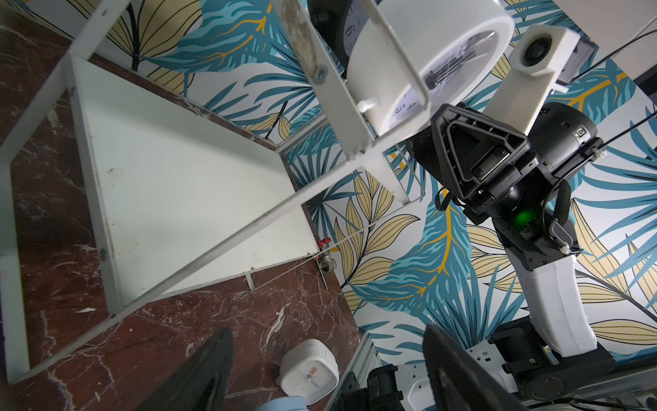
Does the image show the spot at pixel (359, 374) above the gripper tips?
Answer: No.
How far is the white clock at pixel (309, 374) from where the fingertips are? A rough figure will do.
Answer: Distance is 38 cm.
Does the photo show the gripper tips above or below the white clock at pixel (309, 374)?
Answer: In the photo, the gripper tips are above the white clock at pixel (309, 374).
